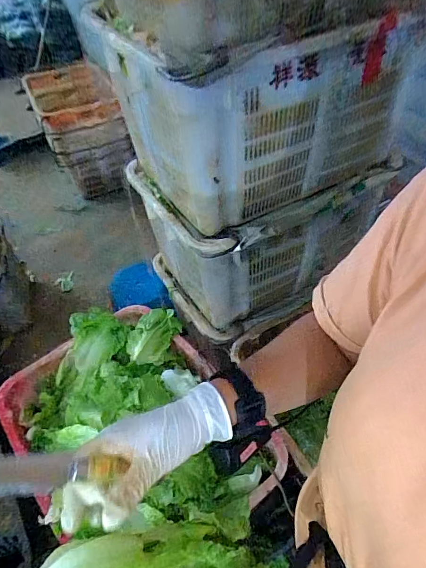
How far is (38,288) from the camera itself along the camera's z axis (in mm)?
1726

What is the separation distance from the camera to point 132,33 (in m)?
0.700

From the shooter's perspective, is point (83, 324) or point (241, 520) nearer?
point (241, 520)

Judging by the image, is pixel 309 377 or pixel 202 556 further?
pixel 309 377

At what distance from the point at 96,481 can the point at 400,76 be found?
3.202 ft

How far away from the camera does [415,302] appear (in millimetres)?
248

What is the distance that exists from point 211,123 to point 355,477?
23.54 inches

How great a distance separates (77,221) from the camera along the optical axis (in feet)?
7.473

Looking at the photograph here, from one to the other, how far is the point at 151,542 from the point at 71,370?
826 millimetres

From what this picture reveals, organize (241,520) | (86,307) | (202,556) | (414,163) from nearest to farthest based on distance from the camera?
(202,556)
(241,520)
(414,163)
(86,307)

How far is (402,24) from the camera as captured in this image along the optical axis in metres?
0.746

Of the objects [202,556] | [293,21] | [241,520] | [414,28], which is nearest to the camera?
[202,556]

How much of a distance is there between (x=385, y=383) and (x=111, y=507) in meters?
0.217

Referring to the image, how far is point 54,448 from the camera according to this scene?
852 millimetres

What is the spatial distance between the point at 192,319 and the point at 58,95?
190.4 cm

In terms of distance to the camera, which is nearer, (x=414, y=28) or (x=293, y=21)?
(x=293, y=21)

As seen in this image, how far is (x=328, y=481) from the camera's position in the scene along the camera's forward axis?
0.302m

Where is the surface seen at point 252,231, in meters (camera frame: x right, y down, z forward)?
(0.087, -0.108, 0.805)

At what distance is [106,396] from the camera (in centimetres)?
86.0

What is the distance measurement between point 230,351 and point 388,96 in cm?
73.1

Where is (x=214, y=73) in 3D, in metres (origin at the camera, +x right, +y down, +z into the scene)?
(0.005, -0.307, 0.588)

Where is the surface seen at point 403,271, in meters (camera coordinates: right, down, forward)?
(0.143, -0.008, 0.270)

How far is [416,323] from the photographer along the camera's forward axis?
9.50 inches
